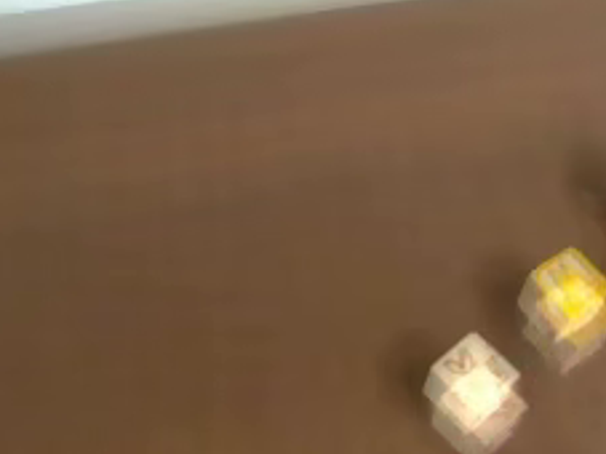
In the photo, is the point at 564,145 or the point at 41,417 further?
the point at 564,145

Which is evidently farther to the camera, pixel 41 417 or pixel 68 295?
pixel 68 295

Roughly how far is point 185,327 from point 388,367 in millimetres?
109

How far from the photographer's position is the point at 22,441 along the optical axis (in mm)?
423

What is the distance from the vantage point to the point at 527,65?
58.2 centimetres

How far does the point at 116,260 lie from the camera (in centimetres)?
48.8

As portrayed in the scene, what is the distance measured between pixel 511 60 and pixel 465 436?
0.28 meters

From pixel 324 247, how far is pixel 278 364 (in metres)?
0.08

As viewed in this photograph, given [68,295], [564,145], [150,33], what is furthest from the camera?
[150,33]

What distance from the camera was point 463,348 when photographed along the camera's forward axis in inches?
16.99

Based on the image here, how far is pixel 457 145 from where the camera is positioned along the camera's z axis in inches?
21.24

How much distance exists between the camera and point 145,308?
18.49 inches

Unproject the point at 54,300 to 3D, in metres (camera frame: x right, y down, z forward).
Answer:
(-0.136, 0.040, 0.472)

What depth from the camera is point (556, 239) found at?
49.7 cm

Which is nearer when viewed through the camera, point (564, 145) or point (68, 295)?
point (68, 295)

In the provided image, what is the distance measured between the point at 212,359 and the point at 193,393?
0.02m

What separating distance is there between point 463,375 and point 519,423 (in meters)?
0.04

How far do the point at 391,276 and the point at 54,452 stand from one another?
0.20m

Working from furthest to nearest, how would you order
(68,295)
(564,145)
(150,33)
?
(150,33)
(564,145)
(68,295)

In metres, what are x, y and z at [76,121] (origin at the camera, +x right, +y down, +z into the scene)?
(-0.145, -0.067, 0.551)

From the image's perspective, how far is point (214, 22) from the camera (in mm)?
607

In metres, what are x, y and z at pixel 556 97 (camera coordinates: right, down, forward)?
(0.163, -0.083, 0.565)

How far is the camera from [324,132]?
545 millimetres
